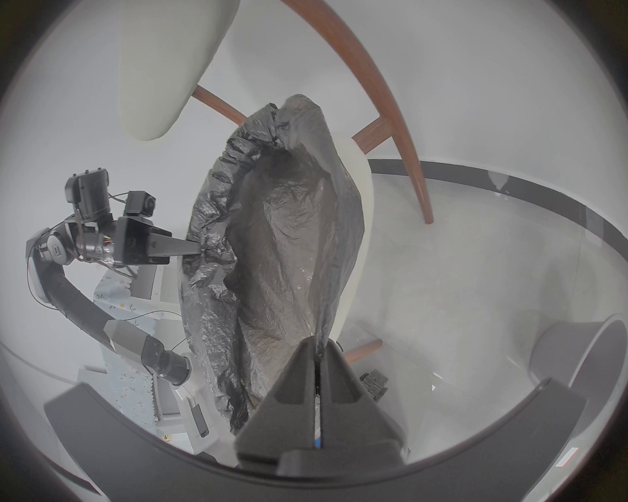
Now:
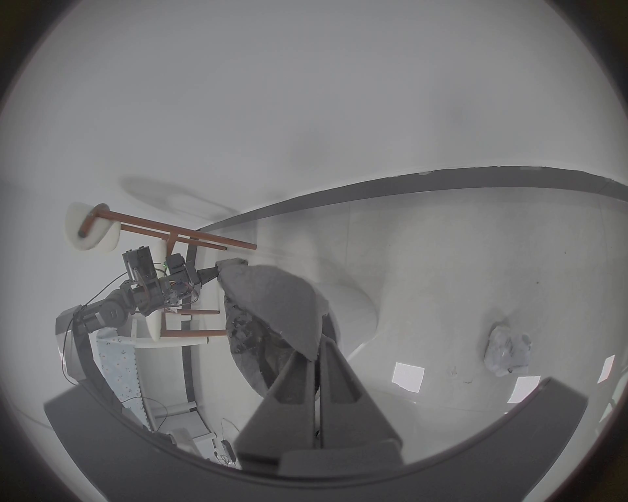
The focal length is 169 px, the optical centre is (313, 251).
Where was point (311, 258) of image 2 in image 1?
[412, 223]
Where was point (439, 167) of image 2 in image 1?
out of view
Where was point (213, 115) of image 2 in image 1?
out of view
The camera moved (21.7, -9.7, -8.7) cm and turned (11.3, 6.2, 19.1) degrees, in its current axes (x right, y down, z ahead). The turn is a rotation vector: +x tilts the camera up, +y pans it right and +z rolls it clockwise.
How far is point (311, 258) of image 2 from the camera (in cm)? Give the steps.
Same point in image 1: (412, 223)
Lens distortion: too large to triangulate
Estimated depth: about 57.4 cm
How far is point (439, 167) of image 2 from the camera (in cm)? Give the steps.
Same point in image 1: out of view, so can't triangulate
Estimated depth: about 27.8 cm
